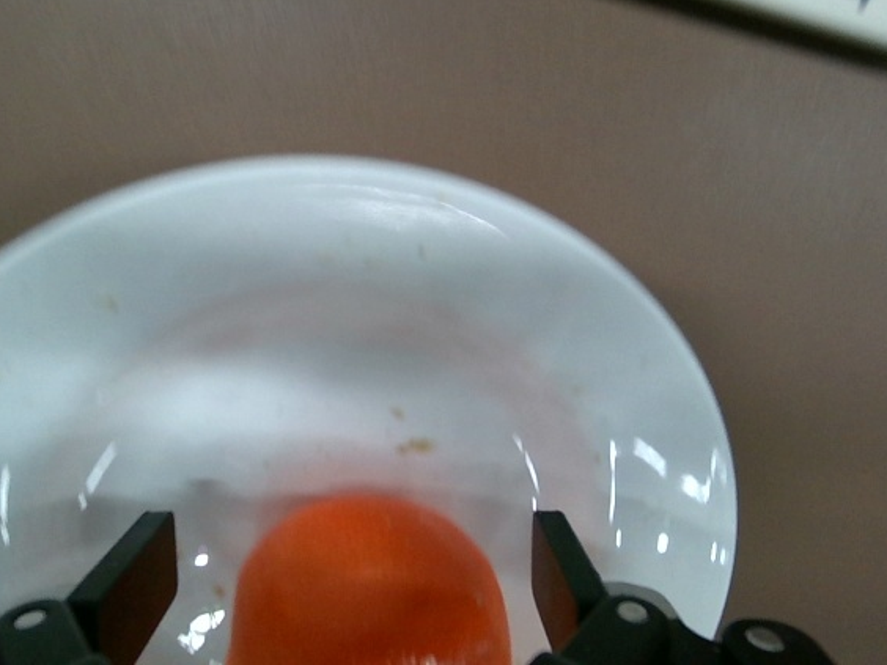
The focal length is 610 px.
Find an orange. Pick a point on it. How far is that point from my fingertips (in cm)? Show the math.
Where the fingertips would meet: at (355, 524), depth ~ 16.4 cm
Orange: at (365, 579), depth ~ 14.5 cm
Ahead = object depth - fingertip depth = 14.5 - 16.4 = -1.9 cm
Right of the fingertips ~ 0.4 cm
Down from the fingertips ~ 0.6 cm
Distance = sqrt(ahead**2 + right**2 + down**2) = sqrt((-1.9)**2 + 0.4**2 + 0.6**2) = 2.0 cm
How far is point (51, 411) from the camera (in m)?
0.152
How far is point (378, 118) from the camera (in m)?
0.157
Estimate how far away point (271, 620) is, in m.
0.145
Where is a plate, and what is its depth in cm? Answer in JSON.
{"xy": [225, 343], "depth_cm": 16.1}
